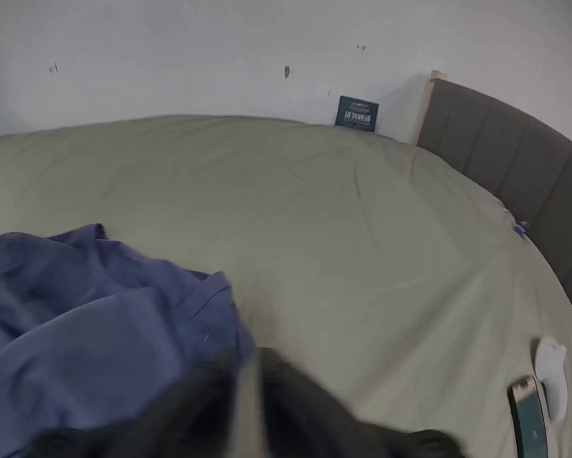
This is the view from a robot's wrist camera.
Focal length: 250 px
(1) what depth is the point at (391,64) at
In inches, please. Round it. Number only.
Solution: 32
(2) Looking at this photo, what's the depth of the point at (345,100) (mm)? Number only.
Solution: 899
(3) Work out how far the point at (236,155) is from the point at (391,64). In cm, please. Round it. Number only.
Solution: 80
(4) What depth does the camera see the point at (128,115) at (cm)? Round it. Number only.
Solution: 78
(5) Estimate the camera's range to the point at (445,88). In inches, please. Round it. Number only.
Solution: 29
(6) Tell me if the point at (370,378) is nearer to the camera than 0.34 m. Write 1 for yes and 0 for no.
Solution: 1
